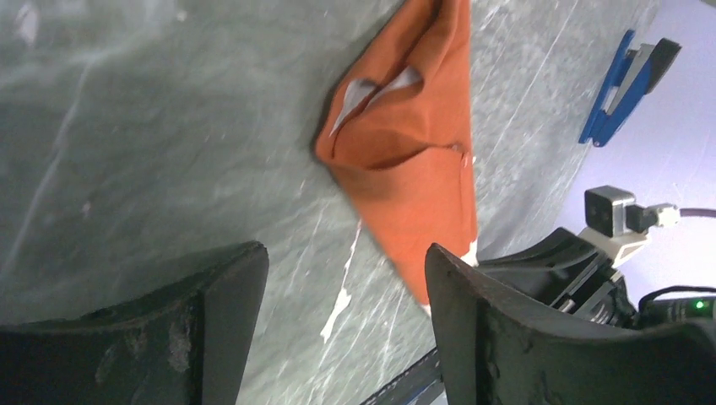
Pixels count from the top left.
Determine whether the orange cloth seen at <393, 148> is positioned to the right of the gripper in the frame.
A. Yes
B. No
A

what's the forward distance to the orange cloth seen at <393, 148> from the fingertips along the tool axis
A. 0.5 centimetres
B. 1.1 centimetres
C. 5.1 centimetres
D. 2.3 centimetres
C

